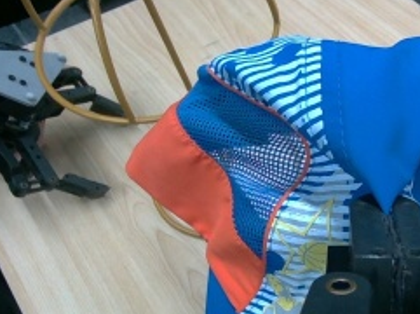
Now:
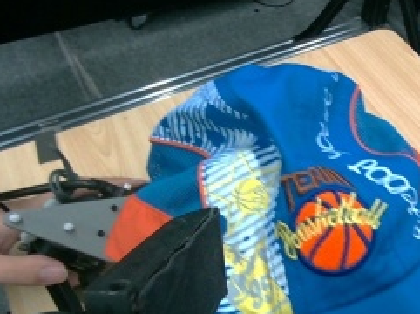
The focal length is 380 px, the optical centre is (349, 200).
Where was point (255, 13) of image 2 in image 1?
out of view
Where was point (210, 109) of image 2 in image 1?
moved
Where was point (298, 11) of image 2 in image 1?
out of view
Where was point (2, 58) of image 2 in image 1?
out of view
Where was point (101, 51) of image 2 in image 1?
hidden
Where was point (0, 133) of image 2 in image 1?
out of view
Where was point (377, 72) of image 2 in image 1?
out of view
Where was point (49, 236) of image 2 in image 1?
out of view
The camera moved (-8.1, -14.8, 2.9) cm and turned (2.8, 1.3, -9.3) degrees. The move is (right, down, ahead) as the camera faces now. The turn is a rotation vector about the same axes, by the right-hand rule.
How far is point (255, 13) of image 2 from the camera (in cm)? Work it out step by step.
Match in image 1: out of view, so can't triangulate
Depth by eye ≈ 157.1 cm
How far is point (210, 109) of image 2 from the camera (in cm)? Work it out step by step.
Match in image 1: it moved, so can't triangulate
Depth by eye ≈ 17.2 cm
